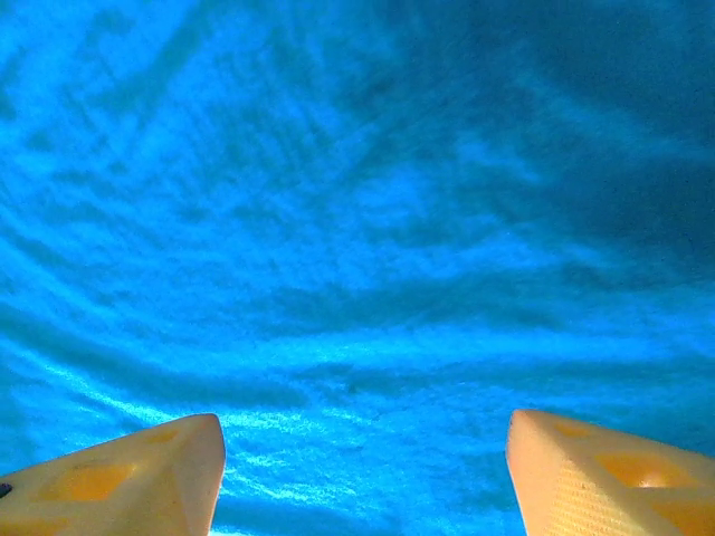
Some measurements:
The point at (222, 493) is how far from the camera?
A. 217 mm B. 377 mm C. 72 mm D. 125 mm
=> A. 217 mm
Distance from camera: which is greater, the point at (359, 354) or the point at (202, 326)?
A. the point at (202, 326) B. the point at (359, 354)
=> A. the point at (202, 326)
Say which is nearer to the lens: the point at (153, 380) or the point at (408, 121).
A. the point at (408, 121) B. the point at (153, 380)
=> A. the point at (408, 121)
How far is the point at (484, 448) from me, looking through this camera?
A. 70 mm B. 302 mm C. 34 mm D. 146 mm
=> D. 146 mm
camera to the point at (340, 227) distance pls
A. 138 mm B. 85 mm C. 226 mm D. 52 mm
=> A. 138 mm
